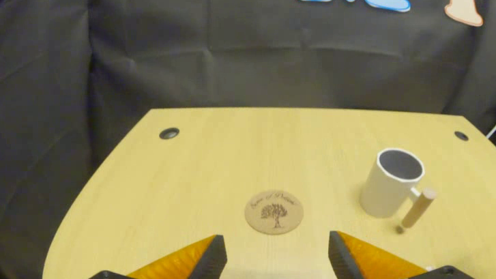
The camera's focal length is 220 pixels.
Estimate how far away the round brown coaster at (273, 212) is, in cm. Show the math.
Actual span: about 10.0 cm
Opposite edges: (244, 212), (303, 212)
Span in pixels = 303 - 244 = 59 px
Distance from the camera = focal length * actual span / span in pixels = 220 * 10.0 / 59 = 37.3 cm
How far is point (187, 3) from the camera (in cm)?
59.4
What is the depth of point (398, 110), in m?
0.79
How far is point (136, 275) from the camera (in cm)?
7.1
